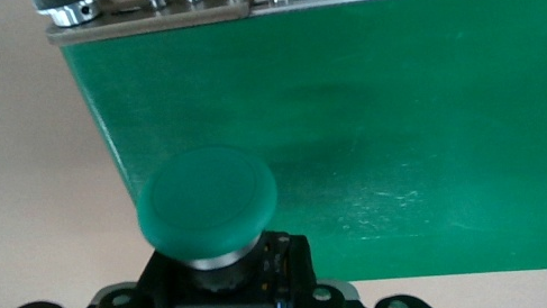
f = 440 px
How wide should I open the fingers to get around the green cap? (in metres) Number only.
0.040
